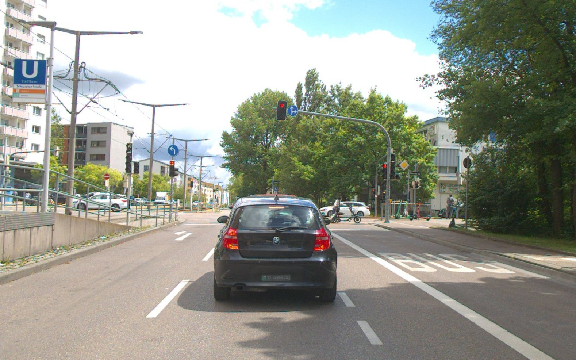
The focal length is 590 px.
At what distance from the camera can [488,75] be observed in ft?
61.1

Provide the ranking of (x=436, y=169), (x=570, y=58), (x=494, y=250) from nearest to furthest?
(x=494, y=250) < (x=570, y=58) < (x=436, y=169)

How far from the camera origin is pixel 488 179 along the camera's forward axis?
78.4ft

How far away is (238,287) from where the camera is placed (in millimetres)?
7687

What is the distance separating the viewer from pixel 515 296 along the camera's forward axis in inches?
351

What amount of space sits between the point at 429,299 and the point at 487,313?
1.16 metres

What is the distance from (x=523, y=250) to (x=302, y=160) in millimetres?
58894

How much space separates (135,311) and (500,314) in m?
4.64

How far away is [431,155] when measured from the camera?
60.5 meters

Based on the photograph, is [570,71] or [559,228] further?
[559,228]

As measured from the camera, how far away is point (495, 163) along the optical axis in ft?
84.3

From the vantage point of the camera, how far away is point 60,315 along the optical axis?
23.4 feet

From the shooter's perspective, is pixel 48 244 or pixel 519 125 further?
pixel 519 125

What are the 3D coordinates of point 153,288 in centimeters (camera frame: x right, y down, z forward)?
(-209, 160, 910)

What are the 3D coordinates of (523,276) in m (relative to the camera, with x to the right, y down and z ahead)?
(4.52, 1.76, 11.28)

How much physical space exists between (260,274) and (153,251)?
7.73 meters

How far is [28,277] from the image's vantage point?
10.1 meters

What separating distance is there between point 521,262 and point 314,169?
179 ft

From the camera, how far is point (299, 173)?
224ft

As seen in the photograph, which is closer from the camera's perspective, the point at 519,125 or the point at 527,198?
the point at 519,125

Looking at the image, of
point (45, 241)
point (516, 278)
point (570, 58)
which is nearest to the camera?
point (516, 278)

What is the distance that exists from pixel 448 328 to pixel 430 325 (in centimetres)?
26

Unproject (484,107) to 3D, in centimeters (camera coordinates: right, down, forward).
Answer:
(582, -204, 1752)
